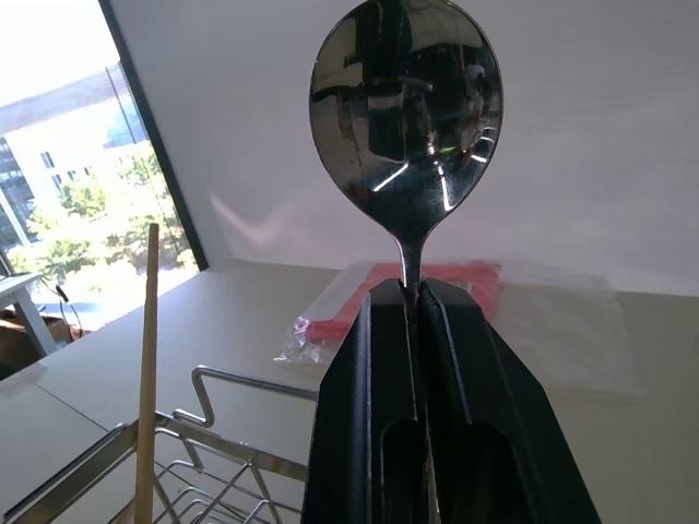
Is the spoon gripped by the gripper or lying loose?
Gripped by the gripper
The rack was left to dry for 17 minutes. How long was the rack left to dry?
17 minutes
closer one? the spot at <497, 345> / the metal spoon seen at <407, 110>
spot at <497, 345>
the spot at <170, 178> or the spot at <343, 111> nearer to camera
spot at <343, 111>
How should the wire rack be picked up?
Grip it firmly by its metal frame and keep it level so nothing in it tips out.
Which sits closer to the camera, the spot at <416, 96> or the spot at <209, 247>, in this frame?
spot at <416, 96>
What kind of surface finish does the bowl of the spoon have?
Shiny and mirror-like
